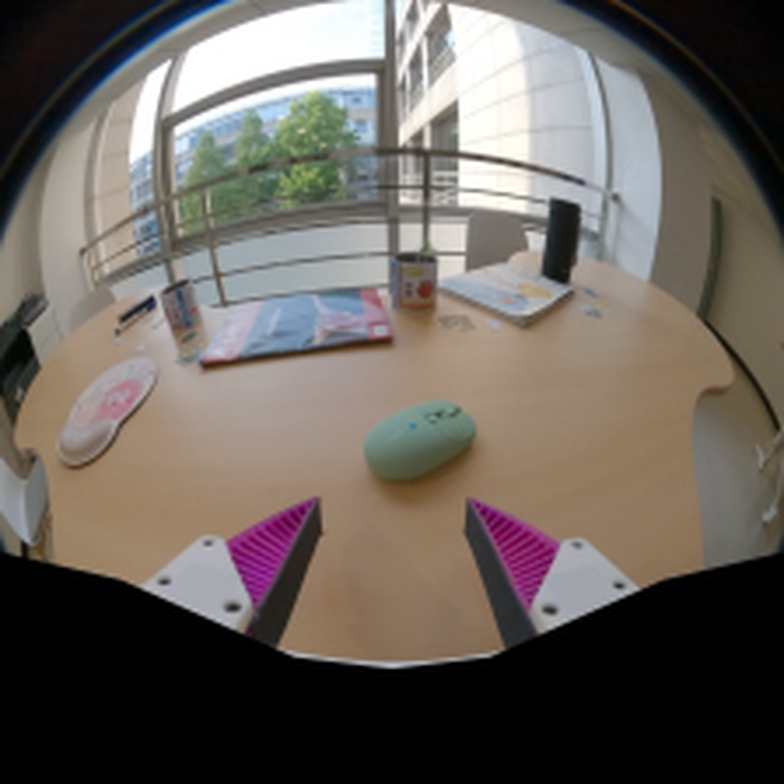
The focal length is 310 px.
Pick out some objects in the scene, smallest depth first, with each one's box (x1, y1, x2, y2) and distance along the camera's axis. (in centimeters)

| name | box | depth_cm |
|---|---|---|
| green computer mouse | [364, 399, 476, 480] | 23.2 |
| white printed can | [392, 252, 438, 312] | 43.4 |
| magazine | [200, 287, 392, 364] | 44.0 |
| white printed can | [161, 280, 203, 360] | 44.4 |
| magazine | [438, 262, 574, 326] | 51.3 |
| black cylindrical speaker | [542, 200, 581, 284] | 53.7 |
| white chair | [466, 214, 528, 273] | 125.2 |

